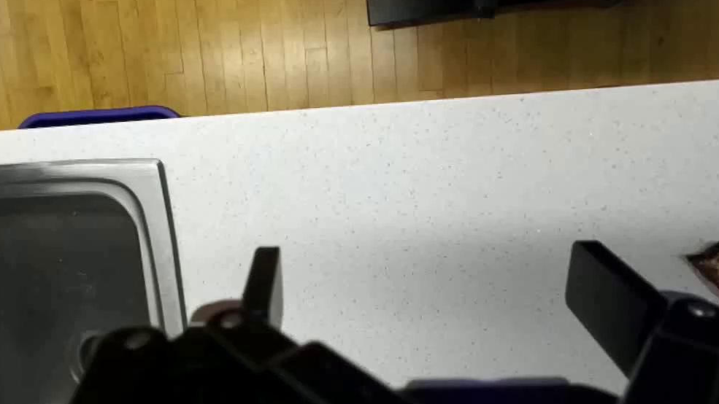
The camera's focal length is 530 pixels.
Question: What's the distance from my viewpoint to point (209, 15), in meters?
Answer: 1.423

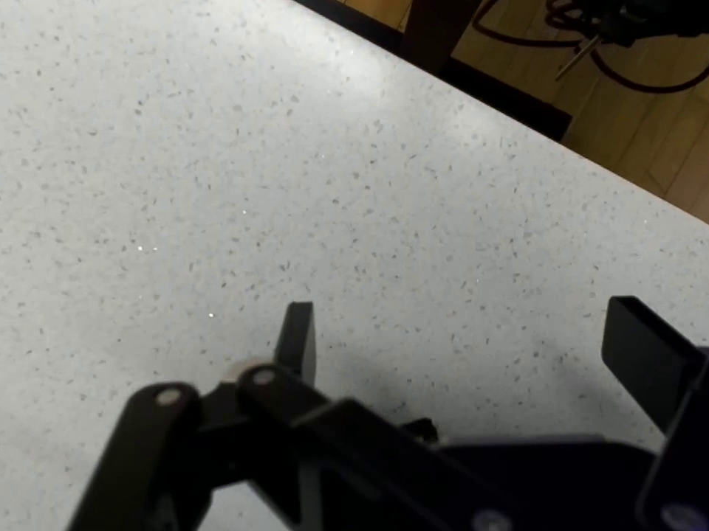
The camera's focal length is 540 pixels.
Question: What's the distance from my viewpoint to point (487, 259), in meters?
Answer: 0.256

